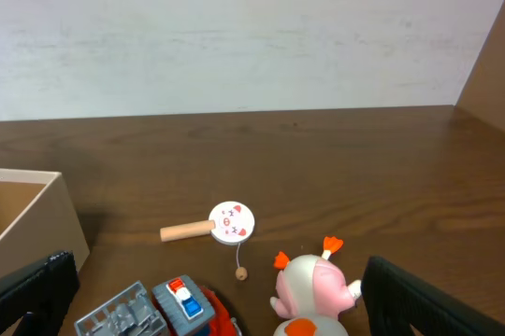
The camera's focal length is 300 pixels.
Can you tell how far the wooden stick seen at (195, 229) is from the camera in inches? Reply in plain English.
The depth of the wooden stick seen at (195, 229) is 12.8 inches.
Is the wooden stick seen at (195, 229) further left than the gripper is? (yes/no)
yes
